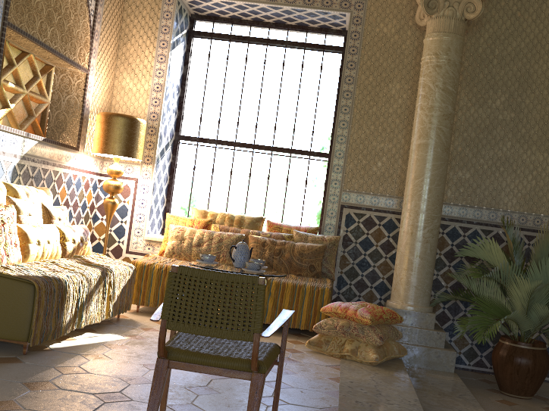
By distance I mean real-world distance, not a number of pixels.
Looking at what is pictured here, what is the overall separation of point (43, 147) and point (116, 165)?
56.0 inches

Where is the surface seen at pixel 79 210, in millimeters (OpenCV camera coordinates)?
(-2963, 83, 10317)

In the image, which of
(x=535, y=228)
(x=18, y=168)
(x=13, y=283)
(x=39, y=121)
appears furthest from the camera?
(x=535, y=228)

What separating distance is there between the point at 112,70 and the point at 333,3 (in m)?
3.68

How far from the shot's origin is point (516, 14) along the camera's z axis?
10.4 m

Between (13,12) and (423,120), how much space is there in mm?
5522

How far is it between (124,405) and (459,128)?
7.17 meters

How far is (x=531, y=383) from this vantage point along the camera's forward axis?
8.68 metres

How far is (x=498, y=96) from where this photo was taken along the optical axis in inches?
408

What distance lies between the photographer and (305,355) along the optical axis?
802cm

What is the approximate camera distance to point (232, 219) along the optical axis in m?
10.5

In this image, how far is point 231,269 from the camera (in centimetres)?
725

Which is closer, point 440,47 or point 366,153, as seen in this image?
point 440,47

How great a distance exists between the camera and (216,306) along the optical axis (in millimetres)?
4222

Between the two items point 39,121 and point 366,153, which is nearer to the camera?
point 39,121

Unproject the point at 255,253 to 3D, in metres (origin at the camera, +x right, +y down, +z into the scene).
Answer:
(-0.27, 0.71, 9.91)

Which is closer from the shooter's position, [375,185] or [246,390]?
[246,390]

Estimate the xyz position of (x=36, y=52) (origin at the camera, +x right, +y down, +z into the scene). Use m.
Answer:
(-3.06, -1.97, 8.77)

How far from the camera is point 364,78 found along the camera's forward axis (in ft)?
34.8

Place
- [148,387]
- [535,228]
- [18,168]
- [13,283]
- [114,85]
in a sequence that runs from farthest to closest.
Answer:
[114,85]
[535,228]
[18,168]
[13,283]
[148,387]

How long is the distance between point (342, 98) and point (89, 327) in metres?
5.23

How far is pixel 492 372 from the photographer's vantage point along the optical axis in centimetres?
1023

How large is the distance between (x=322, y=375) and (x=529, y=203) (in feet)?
16.5
